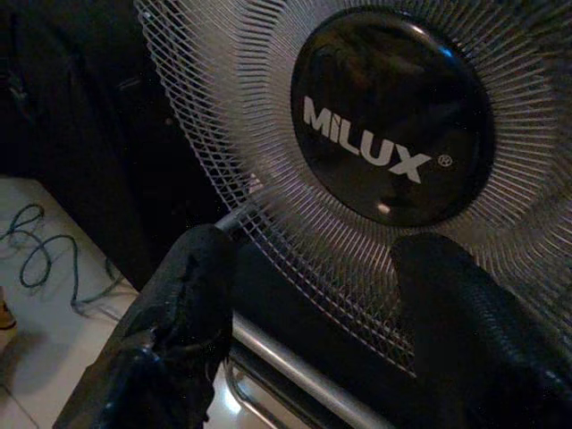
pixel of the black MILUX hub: (393,115)
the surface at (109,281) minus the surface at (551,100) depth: 75.9 cm
